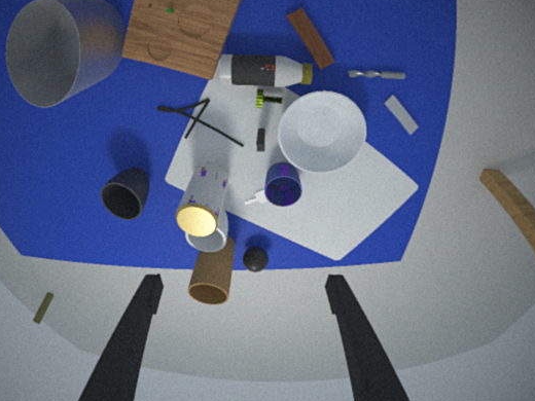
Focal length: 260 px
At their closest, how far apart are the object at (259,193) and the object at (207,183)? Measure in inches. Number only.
1.8
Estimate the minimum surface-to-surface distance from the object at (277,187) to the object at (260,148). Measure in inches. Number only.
2.0
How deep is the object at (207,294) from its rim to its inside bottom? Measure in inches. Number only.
5.2
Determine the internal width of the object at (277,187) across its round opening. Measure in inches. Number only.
2.3
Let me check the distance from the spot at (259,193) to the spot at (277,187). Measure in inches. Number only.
1.4
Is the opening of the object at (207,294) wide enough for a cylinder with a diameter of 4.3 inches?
Nope.
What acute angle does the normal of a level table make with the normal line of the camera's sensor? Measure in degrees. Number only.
38
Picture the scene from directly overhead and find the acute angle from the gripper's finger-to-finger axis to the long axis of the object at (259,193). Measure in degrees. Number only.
29
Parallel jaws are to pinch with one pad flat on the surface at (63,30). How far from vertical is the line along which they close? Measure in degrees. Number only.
1
